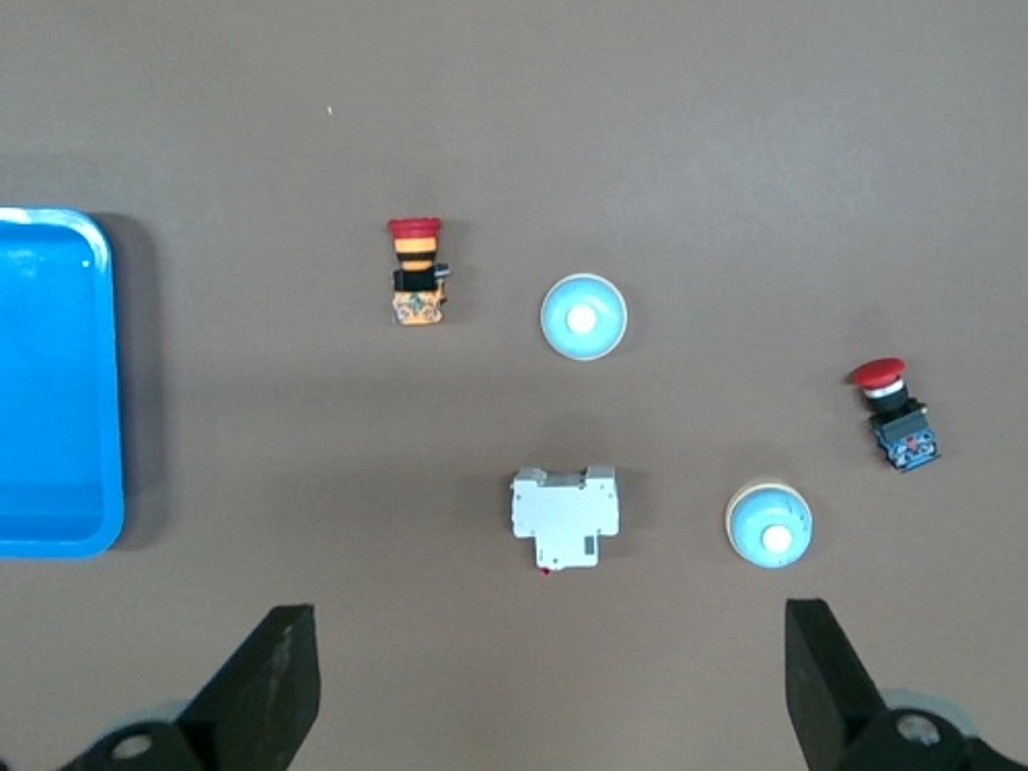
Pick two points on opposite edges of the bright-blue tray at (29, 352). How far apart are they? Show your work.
True size ≈ 26.1 cm
Edges: (31, 210), (31, 556)
Size in the image = 556 - 210 = 346 px
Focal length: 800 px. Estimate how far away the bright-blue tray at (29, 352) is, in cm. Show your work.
Distance = focal length * true size / size in the image = 800 * 26.1 / 346 = 60.3 cm
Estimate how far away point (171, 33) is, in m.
0.587
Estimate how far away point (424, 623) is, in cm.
62.6
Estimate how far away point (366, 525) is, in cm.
61.9
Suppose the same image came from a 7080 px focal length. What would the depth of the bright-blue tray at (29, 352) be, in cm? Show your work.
Distance = focal length * true size / size in the image = 7080 * 26.1 / 346 = 534.1 cm
